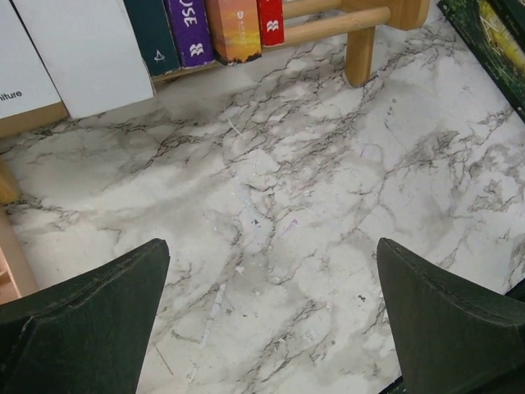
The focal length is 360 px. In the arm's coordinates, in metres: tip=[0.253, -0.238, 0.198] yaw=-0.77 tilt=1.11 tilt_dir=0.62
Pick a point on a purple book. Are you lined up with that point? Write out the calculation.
Purple book: at (197, 57)
Going straight down, the gripper lands at: (206, 262)
Gap right in the picture ≈ -0.029 m
Gap up in the picture ≈ 0.118 m
Picture right, in the arm's axes = (cos(yaw), sin(yaw)) = (cos(-0.77), sin(-0.77)) = (0.718, -0.696)
Picture up, in the arm's axes = (-sin(yaw), cos(yaw)) = (0.696, 0.718)
Move = gap right * picture right + gap up * picture up = -0.029 * (0.718, -0.696) + 0.118 * (0.696, 0.718) = (0.061, 0.105) m
Goal = tip + move = (0.253, -0.238) + (0.061, 0.105) = (0.314, -0.133) m
Length of the move = sqrt(0.061^2 + 0.105^2) = 0.121 m
Lined up (within 0.02 m)? 0.121 >= 0.02, so no
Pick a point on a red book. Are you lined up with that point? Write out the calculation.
Red book: at (271, 26)
Going straight down, the gripper lands at: (206, 262)
Gap right in the picture ≈ 0.017 m
Gap up in the picture ≈ 0.150 m
Picture right, in the arm's axes = (cos(yaw), sin(yaw)) = (cos(-0.77), sin(-0.77)) = (0.718, -0.696)
Picture up, in the arm's axes = (-sin(yaw), cos(yaw)) = (0.696, 0.718)
Move = gap right * picture right + gap up * picture up = 0.017 * (0.718, -0.696) + 0.150 * (0.696, 0.718) = (0.117, 0.096) m
Goal = tip + move = (0.253, -0.238) + (0.117, 0.096) = (0.370, -0.142) m
Length of the move = sqrt(0.117^2 + 0.096^2) = 0.151 m
Lined up (within 0.02 m)? 0.151 >= 0.02, so no
